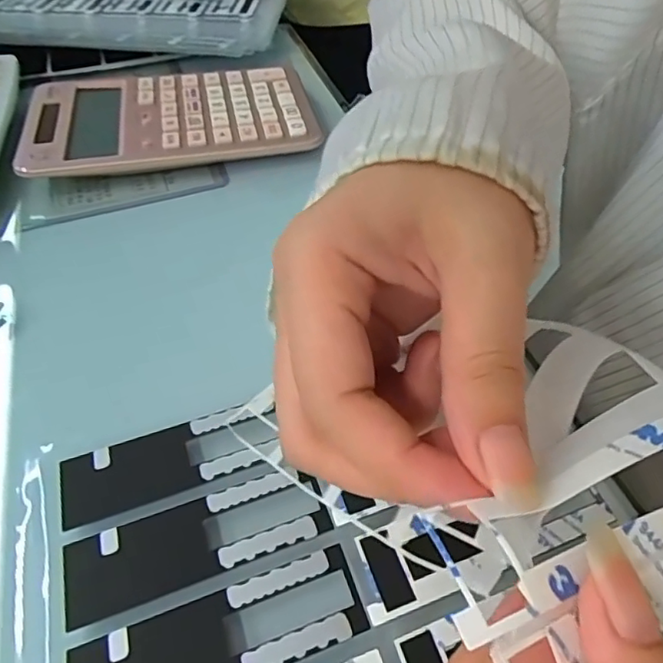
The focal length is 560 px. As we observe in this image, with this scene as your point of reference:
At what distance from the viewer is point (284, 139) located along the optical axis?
0.336 meters

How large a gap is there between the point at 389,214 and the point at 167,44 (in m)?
0.342

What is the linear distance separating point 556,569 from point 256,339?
24.6 cm

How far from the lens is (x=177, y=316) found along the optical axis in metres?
0.326

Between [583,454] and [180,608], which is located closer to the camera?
[583,454]

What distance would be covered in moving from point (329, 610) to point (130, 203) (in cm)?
24.3

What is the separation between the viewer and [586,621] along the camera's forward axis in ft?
0.341

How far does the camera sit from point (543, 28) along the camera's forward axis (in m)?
0.260

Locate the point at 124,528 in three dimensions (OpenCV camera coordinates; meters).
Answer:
(-0.071, 0.067, 0.198)

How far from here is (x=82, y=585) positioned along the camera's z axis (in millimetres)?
187

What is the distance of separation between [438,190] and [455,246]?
0.015 m

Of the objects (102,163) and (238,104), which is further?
(238,104)

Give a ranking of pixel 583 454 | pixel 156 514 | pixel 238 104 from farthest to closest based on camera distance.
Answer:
pixel 238 104 > pixel 156 514 > pixel 583 454

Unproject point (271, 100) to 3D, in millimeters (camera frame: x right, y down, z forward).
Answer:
(-40, -153, 364)

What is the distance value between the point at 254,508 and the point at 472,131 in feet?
0.471

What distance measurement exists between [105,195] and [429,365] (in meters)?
0.247

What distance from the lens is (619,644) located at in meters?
0.097

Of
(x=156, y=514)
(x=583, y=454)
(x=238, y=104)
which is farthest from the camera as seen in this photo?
(x=238, y=104)

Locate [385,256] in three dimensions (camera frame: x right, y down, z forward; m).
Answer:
(0.014, -0.019, 0.142)

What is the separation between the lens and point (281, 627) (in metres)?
0.176

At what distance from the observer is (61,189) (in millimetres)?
331

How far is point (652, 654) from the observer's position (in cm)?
9.6

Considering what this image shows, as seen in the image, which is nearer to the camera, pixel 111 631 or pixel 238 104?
pixel 111 631
